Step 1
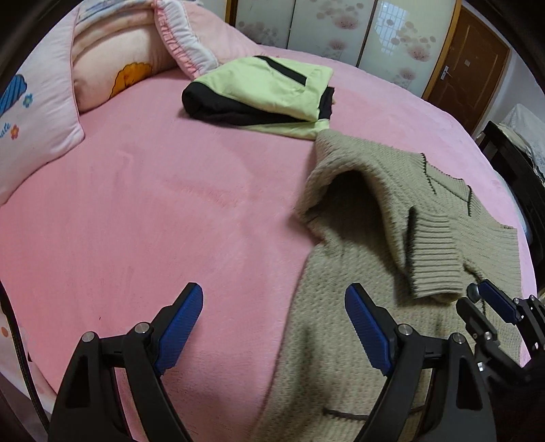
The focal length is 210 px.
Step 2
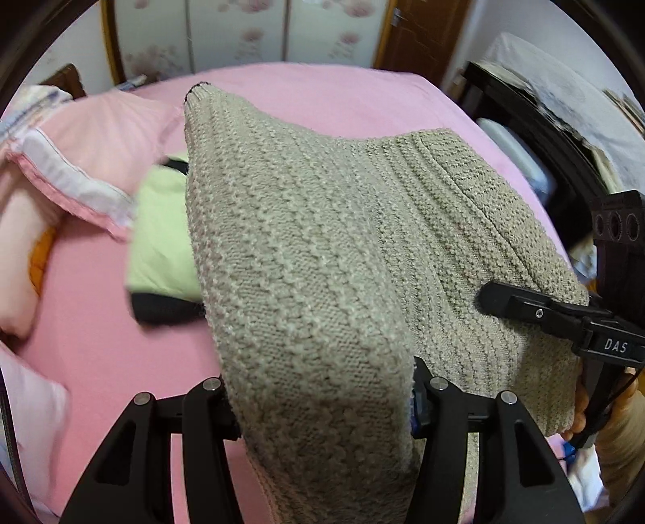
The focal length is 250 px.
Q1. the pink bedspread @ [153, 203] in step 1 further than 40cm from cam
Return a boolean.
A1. false

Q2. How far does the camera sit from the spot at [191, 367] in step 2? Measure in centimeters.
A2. 32.1

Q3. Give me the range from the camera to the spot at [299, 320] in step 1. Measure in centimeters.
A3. 15.5

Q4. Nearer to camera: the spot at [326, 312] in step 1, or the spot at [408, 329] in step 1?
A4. spot at [408, 329] in step 1

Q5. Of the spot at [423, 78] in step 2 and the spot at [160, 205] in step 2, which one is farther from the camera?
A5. spot at [423, 78] in step 2

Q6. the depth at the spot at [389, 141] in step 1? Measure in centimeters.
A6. 36.8

